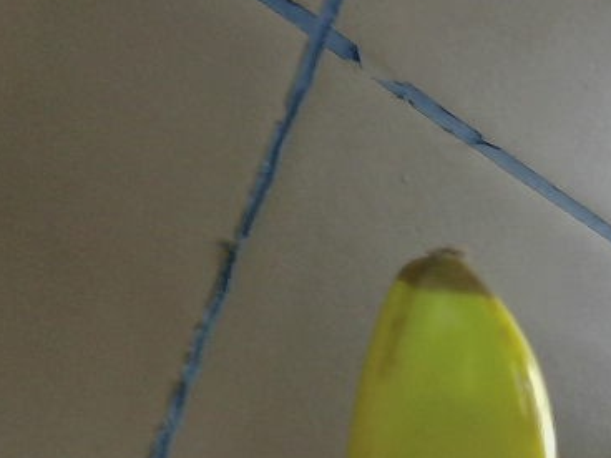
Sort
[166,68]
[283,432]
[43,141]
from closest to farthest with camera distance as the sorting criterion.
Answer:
[43,141] → [166,68] → [283,432]

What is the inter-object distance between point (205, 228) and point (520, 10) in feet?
0.767

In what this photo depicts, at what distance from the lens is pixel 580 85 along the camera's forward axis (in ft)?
1.586

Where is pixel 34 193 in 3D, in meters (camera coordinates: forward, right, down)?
(0.303, -0.101, -0.014)

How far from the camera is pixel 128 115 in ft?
1.044

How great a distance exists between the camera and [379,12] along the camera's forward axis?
382mm

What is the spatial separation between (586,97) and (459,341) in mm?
395

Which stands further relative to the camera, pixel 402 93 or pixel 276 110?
pixel 402 93

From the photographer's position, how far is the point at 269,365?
37.5 centimetres

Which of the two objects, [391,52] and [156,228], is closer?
[156,228]

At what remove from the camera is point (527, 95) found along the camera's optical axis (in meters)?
0.455

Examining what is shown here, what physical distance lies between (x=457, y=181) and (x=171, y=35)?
0.605 ft

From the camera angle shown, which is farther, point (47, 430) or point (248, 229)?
point (248, 229)

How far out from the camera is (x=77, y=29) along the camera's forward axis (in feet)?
0.991

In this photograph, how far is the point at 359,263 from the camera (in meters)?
0.398

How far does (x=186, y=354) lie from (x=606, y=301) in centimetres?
32.3

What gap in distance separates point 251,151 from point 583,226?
0.861ft

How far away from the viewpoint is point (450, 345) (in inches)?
5.60

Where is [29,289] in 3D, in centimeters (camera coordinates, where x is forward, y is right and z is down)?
(30.7, -10.4, 2.3)

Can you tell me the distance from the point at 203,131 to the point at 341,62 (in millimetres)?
81

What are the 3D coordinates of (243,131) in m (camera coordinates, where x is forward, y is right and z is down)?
(0.349, -0.028, -0.044)

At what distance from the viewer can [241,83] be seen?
344 mm

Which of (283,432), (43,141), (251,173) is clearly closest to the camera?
(43,141)
